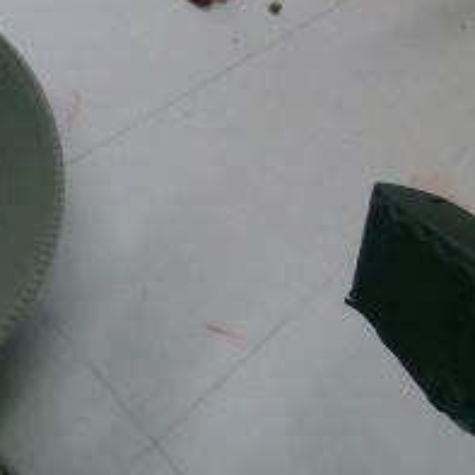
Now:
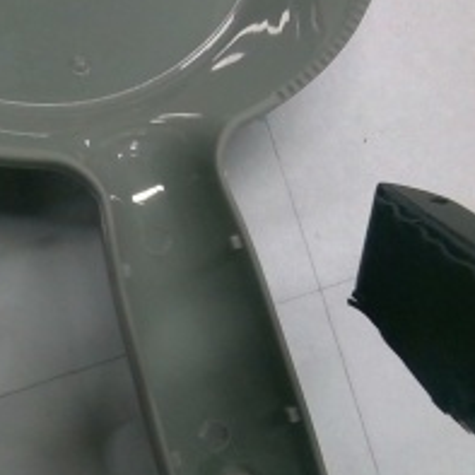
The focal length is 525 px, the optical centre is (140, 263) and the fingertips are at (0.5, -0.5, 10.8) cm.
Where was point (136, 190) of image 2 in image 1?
out of view
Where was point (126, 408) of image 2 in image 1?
out of view
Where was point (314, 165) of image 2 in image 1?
[108, 336]
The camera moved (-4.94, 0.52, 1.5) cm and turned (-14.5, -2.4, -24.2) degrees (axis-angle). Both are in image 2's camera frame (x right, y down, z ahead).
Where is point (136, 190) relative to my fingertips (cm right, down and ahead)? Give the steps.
Match in image 1: out of view, so can't triangulate
Depth ~ 10.4 cm
Right of the camera = (x - centre x) * depth / focal length = (136 - 140) * 10.4 / 525 = -0.1 cm
Down from the camera = (y - centre y) * depth / focal length = (190 - 263) * 10.4 / 525 = -1.4 cm
Offset = (right, down, depth) - fingertips = (-0.1, -1.4, 10.4) - (0.5, -0.5, 10.8) = (-0.6, -0.9, -0.4) cm
If I closed now, would that point be between the fingertips? maybe
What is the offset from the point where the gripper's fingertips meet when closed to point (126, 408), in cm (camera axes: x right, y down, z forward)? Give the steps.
Match in image 1: out of view, so can't triangulate
Depth ~ 12.5 cm
Right of the camera = (x - centre x) * depth / focal length = (126 - 140) * 12.5 / 525 = -0.3 cm
Down from the camera = (y - centre y) * depth / focal length = (408 - 263) * 12.5 / 525 = 3.5 cm
Offset = (right, down, depth) - fingertips = (-0.3, 3.5, 12.5) - (0.5, -0.5, 10.8) = (-0.8, 4.0, 1.7) cm
If I closed now, would that point be between the fingertips? no
